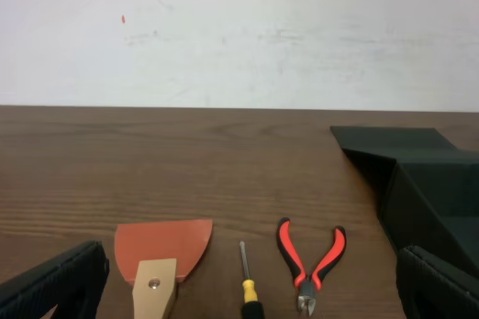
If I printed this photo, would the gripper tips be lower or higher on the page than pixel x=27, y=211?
lower
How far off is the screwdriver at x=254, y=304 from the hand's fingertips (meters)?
0.173
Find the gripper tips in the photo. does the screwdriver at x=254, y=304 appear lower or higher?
lower
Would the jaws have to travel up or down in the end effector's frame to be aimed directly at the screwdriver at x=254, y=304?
down
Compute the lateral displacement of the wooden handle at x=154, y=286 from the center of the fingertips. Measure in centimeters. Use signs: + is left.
+8.6
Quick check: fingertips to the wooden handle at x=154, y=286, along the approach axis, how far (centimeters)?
10.9
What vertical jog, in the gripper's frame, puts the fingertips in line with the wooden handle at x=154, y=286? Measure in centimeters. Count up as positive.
-14.3
